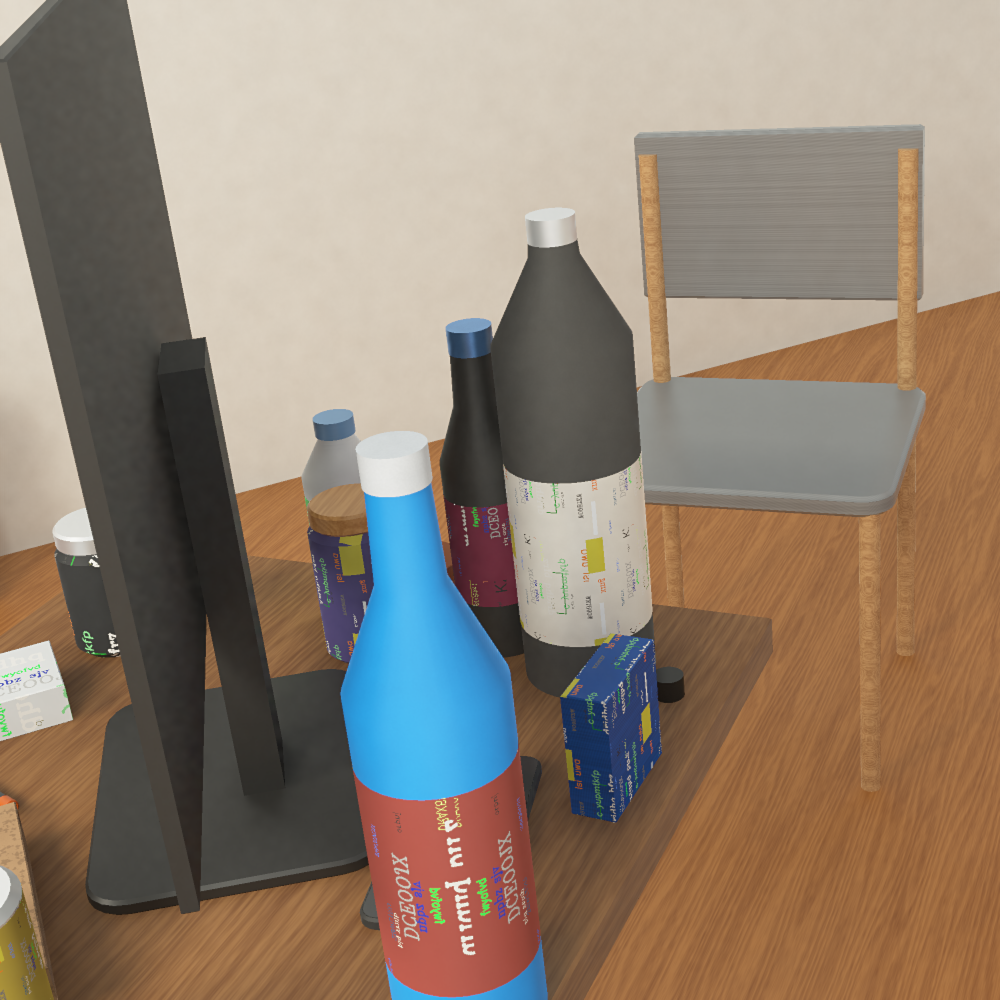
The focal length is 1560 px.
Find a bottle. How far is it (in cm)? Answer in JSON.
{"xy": [570, 458], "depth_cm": 94.3}
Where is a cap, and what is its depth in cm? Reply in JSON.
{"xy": [670, 684], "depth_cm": 99.5}
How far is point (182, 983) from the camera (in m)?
0.806
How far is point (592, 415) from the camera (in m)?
0.934
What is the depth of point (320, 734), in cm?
99.1
